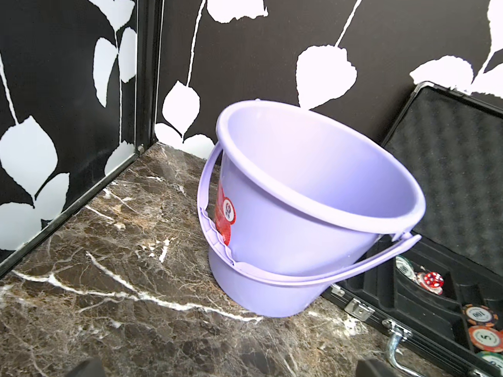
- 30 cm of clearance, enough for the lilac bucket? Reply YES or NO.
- YES.
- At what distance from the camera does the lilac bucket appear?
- About 35.6 cm.
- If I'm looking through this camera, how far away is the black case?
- About 33.1 cm.
